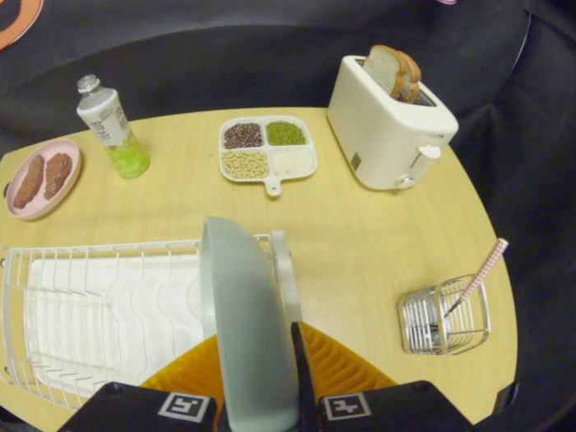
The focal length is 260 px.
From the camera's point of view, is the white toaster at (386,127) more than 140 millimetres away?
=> yes
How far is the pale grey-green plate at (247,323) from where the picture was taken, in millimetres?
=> 93 millimetres
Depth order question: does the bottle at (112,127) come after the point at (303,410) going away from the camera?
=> yes
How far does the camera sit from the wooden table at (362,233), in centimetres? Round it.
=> 38 centimetres
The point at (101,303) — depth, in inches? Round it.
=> 11 inches
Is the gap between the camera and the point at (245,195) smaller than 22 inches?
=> yes
